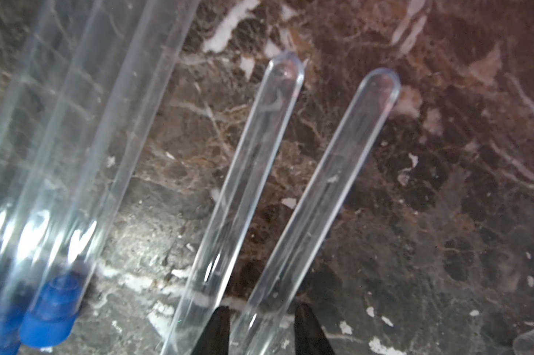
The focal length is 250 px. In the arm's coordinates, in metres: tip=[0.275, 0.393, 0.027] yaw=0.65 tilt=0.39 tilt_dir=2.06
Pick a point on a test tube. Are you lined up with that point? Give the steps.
Test tube: at (256, 327)
Going straight down, the gripper lands at: (258, 303)
Offset right in the picture ≈ -0.001 m
Offset up in the picture ≈ -0.011 m
Picture right, in the arm's axes = (cos(yaw), sin(yaw)) = (cos(0.65), sin(0.65)) = (0.796, 0.605)
Picture up, in the arm's axes = (-sin(yaw), cos(yaw)) = (-0.605, 0.796)
Move = offset right · picture right + offset up · picture up = -0.001 · (0.796, 0.605) + (-0.011) · (-0.605, 0.796) = (0.006, -0.009) m
New position = tip + move = (0.275, 0.393) + (0.006, -0.009) = (0.281, 0.384) m
Length of the move = √(0.006² + (-0.009)²) = 0.011 m
Lined up (within 0.02 m)? 0.011 < 0.02, so yes
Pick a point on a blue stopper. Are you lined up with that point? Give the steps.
Blue stopper: at (48, 323)
Going straight down, the gripper lands at: (258, 303)
Offset right in the picture ≈ -0.075 m
Offset up in the picture ≈ 0.003 m
Picture right, in the arm's axes = (cos(yaw), sin(yaw)) = (cos(0.65), sin(0.65)) = (0.796, 0.605)
Picture up, in the arm's axes = (-sin(yaw), cos(yaw)) = (-0.605, 0.796)
Move = offset right · picture right + offset up · picture up = -0.075 · (0.796, 0.605) + 0.003 · (-0.605, 0.796) = (-0.062, -0.043) m
New position = tip + move = (0.275, 0.393) + (-0.062, -0.043) = (0.213, 0.350) m
Length of the move = √((-0.062)² + (-0.043)²) = 0.075 m
Lined up (within 0.02 m)? 0.075 ≥ 0.02, so no
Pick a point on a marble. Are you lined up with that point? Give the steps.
Marble: at (468, 243)
Going straight down, the gripper lands at: (258, 303)
Offset right in the picture ≈ 0.093 m
Offset up in the picture ≈ 0.023 m
Picture right, in the arm's axes = (cos(yaw), sin(yaw)) = (cos(0.65), sin(0.65)) = (0.796, 0.605)
Picture up, in the arm's axes = (-sin(yaw), cos(yaw)) = (-0.605, 0.796)
Move = offset right · picture right + offset up · picture up = 0.093 · (0.796, 0.605) + 0.023 · (-0.605, 0.796) = (0.060, 0.075) m
New position = tip + move = (0.275, 0.393) + (0.060, 0.075) = (0.335, 0.468) m
Length of the move = √(0.060² + 0.075²) = 0.096 m
Lined up (within 0.02 m)? 0.096 ≥ 0.02, so no
